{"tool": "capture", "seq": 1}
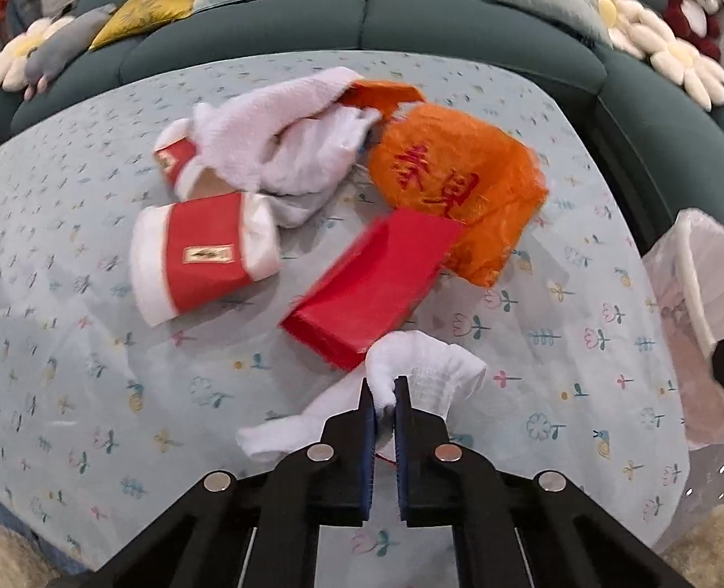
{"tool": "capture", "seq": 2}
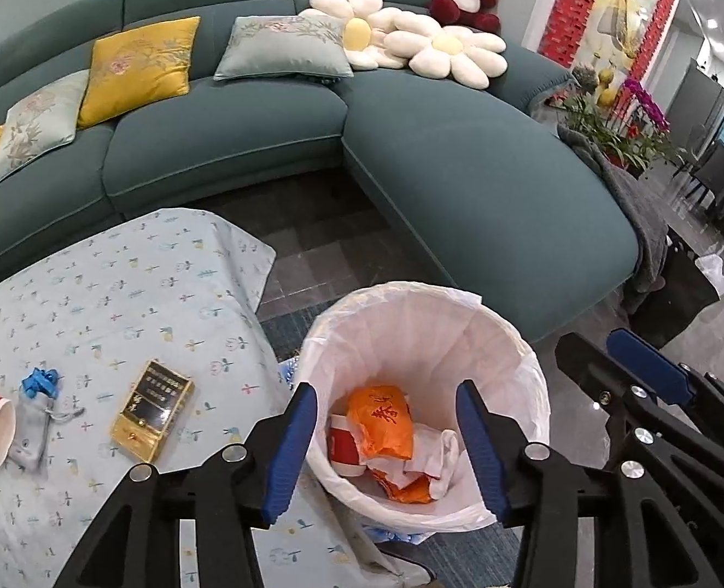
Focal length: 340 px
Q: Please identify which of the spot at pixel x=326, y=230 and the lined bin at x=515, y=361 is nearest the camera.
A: lined bin at x=515, y=361
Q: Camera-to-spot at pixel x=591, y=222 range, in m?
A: 0.616
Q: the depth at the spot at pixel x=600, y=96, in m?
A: 1.607
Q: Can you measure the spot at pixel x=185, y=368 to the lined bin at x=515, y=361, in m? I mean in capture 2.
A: 0.340
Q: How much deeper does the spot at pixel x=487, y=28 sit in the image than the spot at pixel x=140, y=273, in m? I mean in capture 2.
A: 0.854
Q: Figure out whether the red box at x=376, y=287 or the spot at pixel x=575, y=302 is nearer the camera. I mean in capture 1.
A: red box at x=376, y=287
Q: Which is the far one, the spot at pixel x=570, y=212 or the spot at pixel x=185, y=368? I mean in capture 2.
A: spot at pixel x=570, y=212
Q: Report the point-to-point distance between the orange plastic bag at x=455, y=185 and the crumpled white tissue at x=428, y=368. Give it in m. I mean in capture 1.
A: 0.113
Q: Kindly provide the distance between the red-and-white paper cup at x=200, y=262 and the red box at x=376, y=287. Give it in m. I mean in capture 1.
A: 0.098
